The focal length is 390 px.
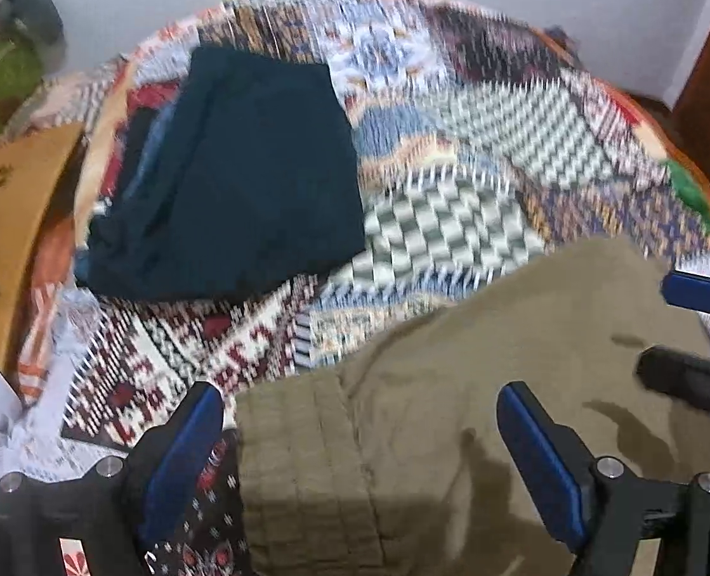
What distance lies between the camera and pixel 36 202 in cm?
40.1

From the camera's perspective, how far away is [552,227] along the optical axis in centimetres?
32.2

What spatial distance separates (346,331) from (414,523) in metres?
0.12

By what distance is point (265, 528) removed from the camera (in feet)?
0.41

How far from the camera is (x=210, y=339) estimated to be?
1.043ft

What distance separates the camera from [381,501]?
134mm

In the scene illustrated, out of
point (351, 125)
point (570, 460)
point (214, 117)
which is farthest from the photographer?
point (351, 125)

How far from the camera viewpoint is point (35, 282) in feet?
1.22

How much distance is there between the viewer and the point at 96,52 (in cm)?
102.9

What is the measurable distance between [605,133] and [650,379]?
47.0 centimetres

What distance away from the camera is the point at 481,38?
50.8 cm

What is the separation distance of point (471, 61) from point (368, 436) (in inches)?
22.08

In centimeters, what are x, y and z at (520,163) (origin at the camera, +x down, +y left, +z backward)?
(-14.1, -18.7, -39.7)

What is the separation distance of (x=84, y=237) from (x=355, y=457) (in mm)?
378

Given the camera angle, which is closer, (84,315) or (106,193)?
(84,315)

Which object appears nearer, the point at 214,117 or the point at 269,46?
the point at 214,117

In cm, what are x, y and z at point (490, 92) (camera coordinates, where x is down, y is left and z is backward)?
(-27.9, -19.3, -48.4)

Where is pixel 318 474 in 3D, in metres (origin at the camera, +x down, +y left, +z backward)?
(0.073, 0.015, -0.141)

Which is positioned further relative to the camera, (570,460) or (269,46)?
(269,46)

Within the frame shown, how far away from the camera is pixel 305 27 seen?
0.51 meters

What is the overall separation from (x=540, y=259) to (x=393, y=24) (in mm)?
505

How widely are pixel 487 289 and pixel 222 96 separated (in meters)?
0.34

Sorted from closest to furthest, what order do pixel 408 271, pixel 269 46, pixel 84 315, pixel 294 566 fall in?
pixel 294 566 < pixel 408 271 < pixel 84 315 < pixel 269 46
